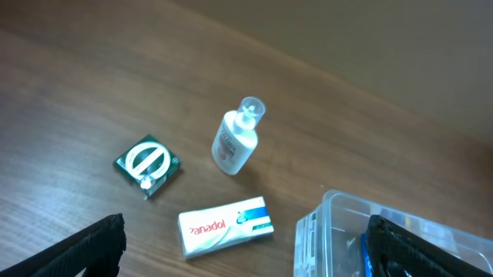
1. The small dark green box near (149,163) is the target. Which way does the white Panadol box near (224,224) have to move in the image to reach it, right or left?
Left
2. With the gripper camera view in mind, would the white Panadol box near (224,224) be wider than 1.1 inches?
Yes
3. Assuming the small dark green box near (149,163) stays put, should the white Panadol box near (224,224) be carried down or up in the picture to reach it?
Up
